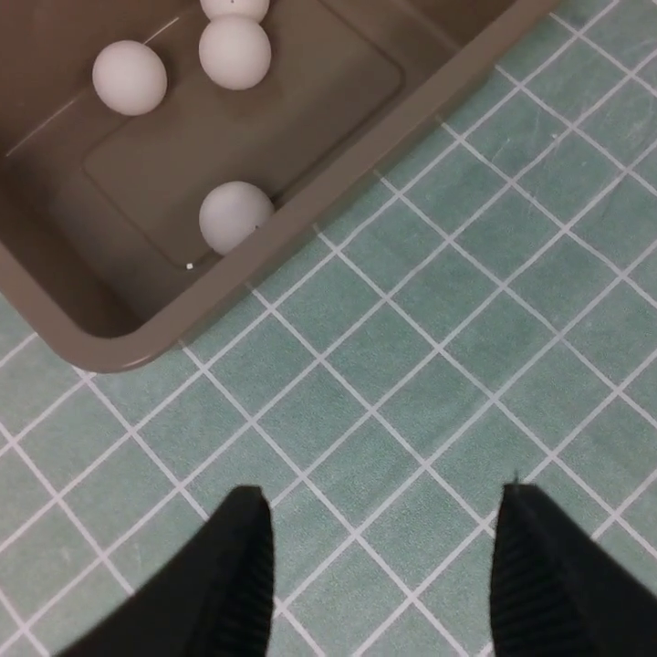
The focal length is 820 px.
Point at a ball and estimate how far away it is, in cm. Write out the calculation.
Location: (130, 80)
Edge pixels: (92, 78), (166, 78)
Size in pixels = 166 - 92 = 74 px
Actual size ≈ 3.9 cm
Distance = focal length × actual size / size in pixels = 820 × 3.9 / 74 = 43.2 cm
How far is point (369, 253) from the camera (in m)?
0.44
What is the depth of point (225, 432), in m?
0.41
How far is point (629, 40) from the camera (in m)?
0.47
